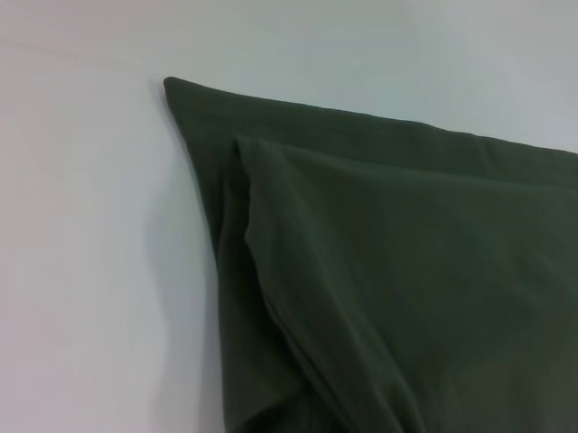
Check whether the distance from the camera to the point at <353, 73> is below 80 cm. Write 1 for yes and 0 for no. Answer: 1
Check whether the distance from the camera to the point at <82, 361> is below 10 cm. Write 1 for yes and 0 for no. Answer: 0
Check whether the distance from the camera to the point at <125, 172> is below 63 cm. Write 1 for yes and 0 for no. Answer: 1
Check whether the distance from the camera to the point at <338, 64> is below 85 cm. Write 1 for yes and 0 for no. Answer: 1
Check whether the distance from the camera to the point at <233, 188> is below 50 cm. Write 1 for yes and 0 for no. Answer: 1
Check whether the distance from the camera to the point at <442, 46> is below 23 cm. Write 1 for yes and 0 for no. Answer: 0
